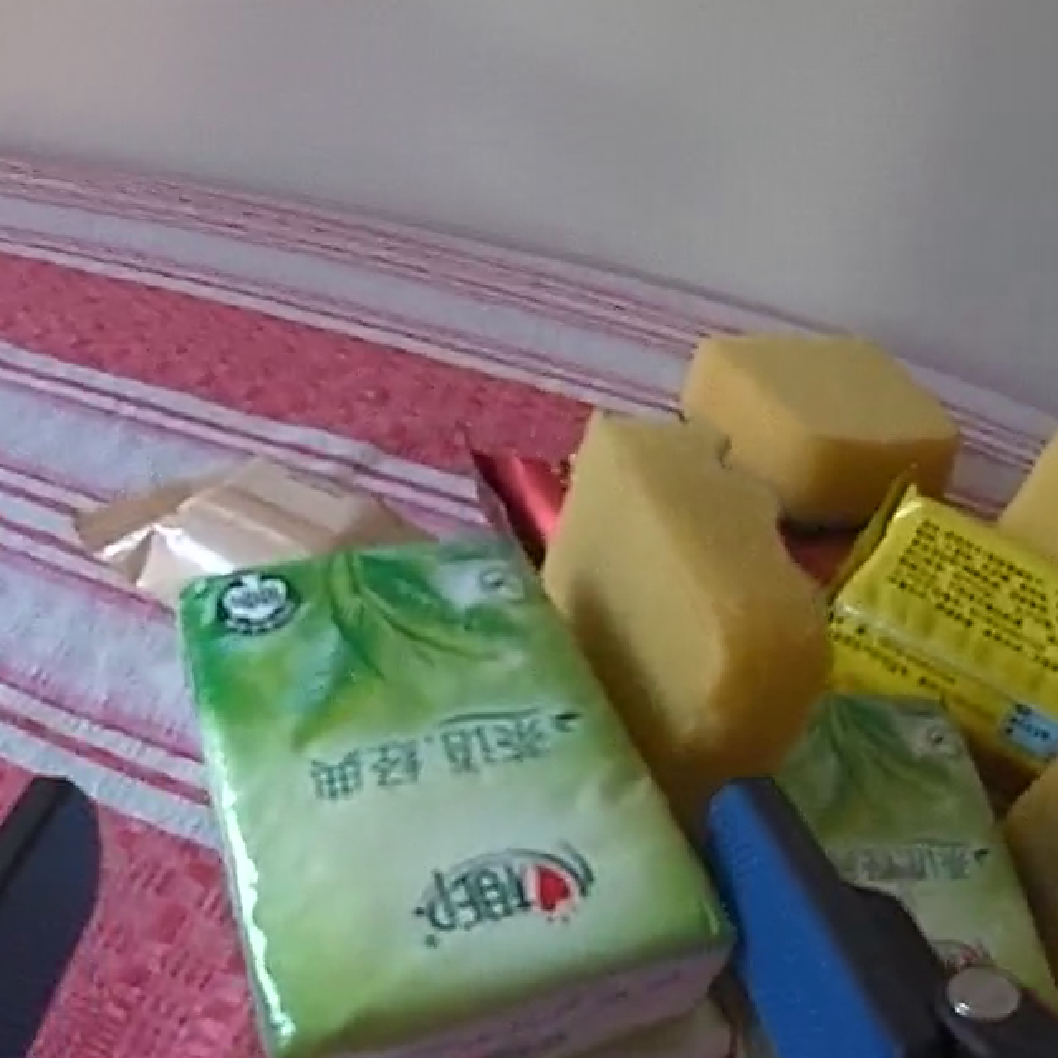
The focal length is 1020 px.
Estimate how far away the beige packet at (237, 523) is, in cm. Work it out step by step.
Real size ≈ 5.7 cm
Edges: (92, 558), (366, 492)
Size in the image = sqrt((366 - 92)^2 + (558 - 492)^2) = 282 px
Depth = focal length * real size / size in the image = 1020 * 5.7 / 282 = 20.6 cm
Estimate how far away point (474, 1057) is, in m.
0.10
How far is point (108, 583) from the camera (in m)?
0.20
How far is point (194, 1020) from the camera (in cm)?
13.6
